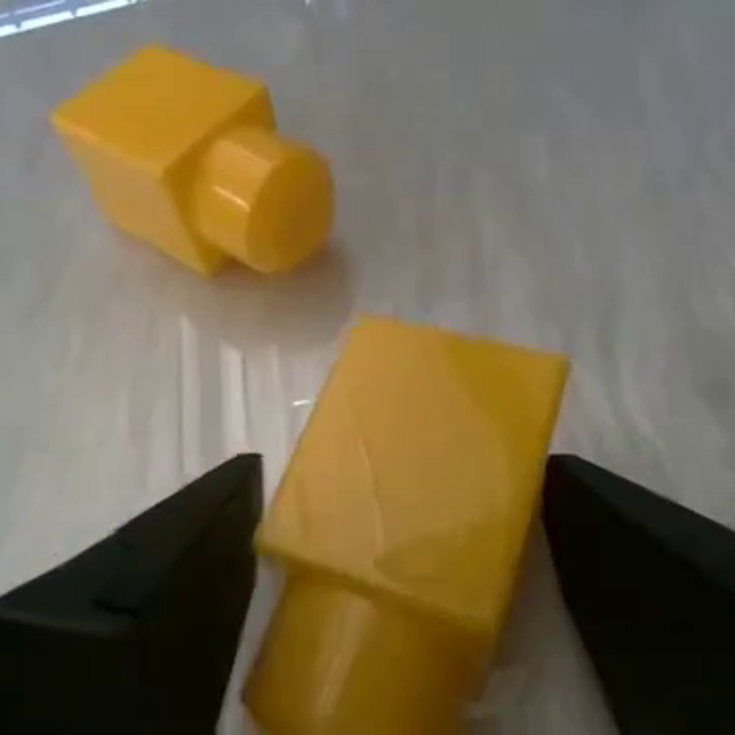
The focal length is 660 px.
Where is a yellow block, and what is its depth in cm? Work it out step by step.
Position in the image: (407, 501)
Edges: (269, 511), (515, 568)
Size in pixels = sqrt((515 - 269)**2 + (568 - 511)**2) = 253 px
True size ~ 3.0 cm
Distance from the camera = focal length * true size / size in pixels = 660 * 3.0 / 253 = 7.8 cm
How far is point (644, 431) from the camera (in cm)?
11.6
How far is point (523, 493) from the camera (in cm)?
7.9
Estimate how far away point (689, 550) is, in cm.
7.1
